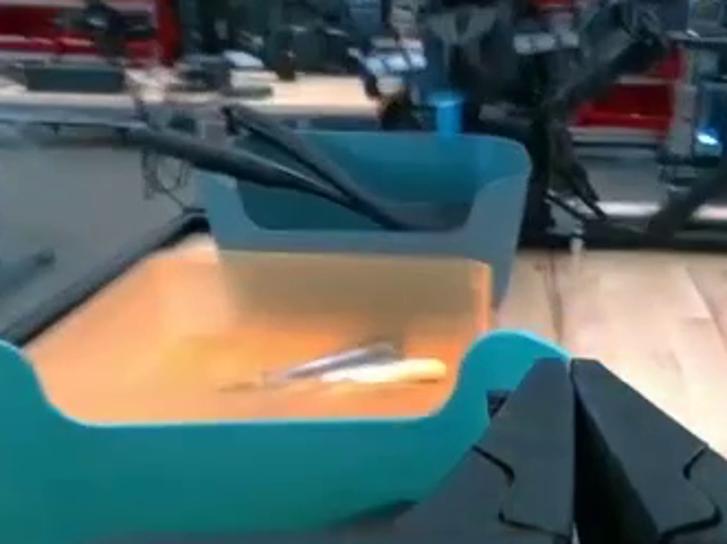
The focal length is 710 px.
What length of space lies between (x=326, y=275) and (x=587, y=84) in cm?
42.1

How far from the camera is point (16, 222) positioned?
11.191 feet

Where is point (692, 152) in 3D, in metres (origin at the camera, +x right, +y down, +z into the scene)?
(1.698, -0.625, 3.443)

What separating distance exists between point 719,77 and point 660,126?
15.25 inches

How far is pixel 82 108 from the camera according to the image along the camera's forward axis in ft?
7.015

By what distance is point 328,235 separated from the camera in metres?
0.559

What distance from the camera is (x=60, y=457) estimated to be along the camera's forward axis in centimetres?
33.5

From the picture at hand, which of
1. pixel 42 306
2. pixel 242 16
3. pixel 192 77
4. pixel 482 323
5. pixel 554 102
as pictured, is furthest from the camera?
pixel 242 16

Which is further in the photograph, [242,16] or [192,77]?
[242,16]

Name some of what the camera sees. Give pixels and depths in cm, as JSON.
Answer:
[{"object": "black ladle", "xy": [317, 178], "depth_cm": 64.2}]

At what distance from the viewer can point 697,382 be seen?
0.472 metres

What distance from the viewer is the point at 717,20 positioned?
3.369 metres

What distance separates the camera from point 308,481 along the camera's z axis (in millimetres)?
333

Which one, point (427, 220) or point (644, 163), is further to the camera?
point (644, 163)

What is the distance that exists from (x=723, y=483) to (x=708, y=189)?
0.725 m

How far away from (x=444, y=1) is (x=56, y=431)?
433 millimetres

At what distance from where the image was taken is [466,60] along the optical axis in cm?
51.6

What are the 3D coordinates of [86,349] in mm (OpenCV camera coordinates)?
(-162, 47, 465)
